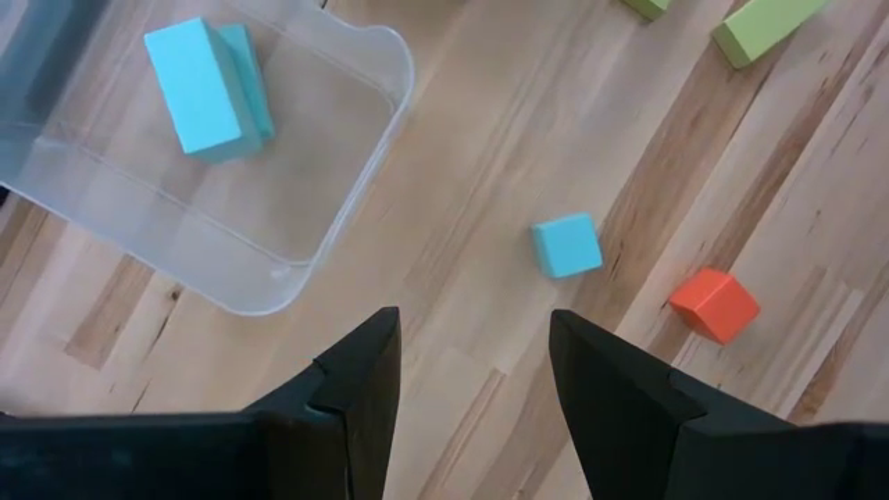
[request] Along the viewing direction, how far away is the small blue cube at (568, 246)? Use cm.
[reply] Around 24.7 cm.
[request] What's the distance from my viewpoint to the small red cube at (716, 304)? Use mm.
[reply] That's 253 mm.
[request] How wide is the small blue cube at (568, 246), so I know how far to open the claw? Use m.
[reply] Maybe 0.034 m.
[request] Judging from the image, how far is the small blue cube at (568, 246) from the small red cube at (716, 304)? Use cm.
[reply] My estimate is 9.2 cm.
